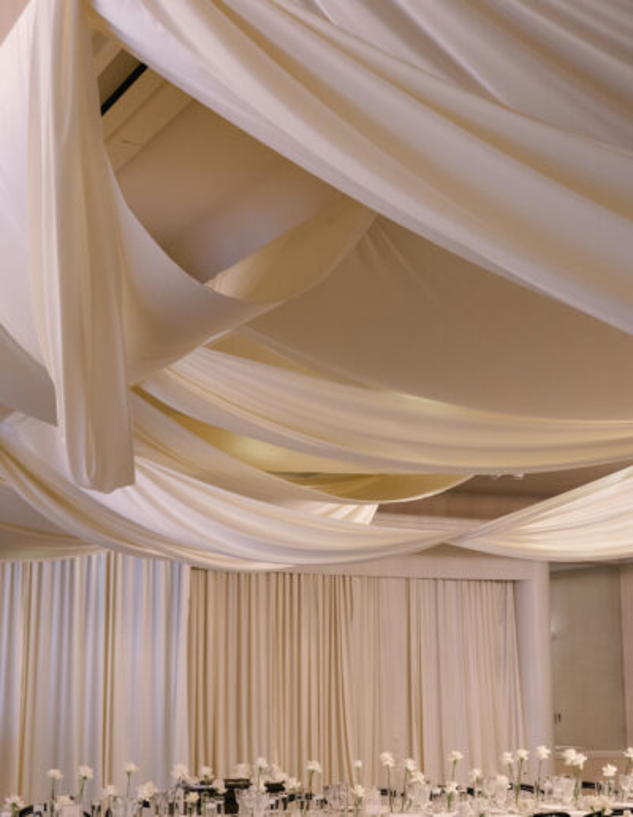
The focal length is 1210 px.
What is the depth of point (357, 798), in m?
8.008
